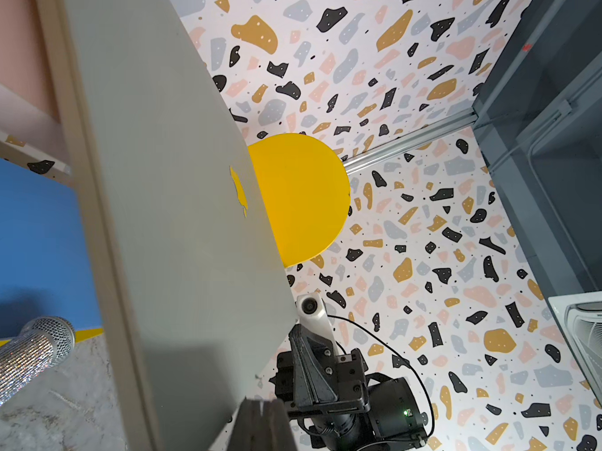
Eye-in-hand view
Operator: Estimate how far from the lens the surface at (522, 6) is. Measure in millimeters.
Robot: roughly 561 mm
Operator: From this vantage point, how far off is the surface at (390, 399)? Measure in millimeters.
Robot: roughly 351 mm
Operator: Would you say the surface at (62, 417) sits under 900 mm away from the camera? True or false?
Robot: true
